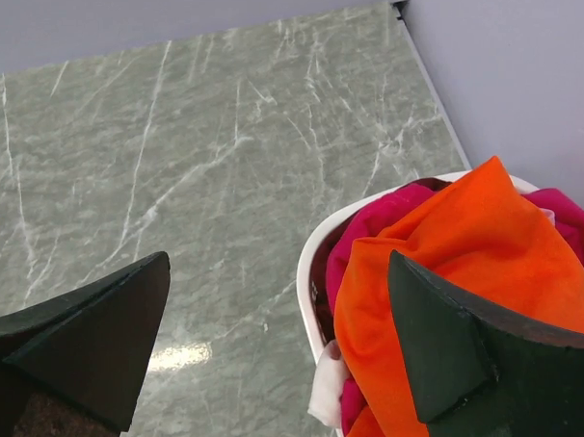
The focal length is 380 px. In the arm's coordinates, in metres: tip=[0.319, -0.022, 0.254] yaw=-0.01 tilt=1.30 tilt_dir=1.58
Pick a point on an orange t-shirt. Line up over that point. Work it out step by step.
Orange t-shirt: at (480, 236)
Where the gripper would land: (304, 337)
Gap right in the image ≈ 0.111 m
Gap up in the image ≈ 0.035 m
Image right, in the arm's axes = (cos(yaw), sin(yaw)) = (cos(-0.01), sin(-0.01)) = (1.000, -0.010)
Image up, in the arm's axes = (-sin(yaw), cos(yaw)) = (0.010, 1.000)
Move = gap right × image right + gap up × image up = 0.111 × (1.000, -0.010) + 0.035 × (0.010, 1.000) = (0.111, 0.034) m
Goal = tip + move = (0.319, -0.022) + (0.111, 0.034) = (0.430, 0.012) m
Distance to move = √(0.111² + 0.034²) = 0.116 m
Lined up already (within 0.02 m)? 0.116 ≥ 0.02, so no
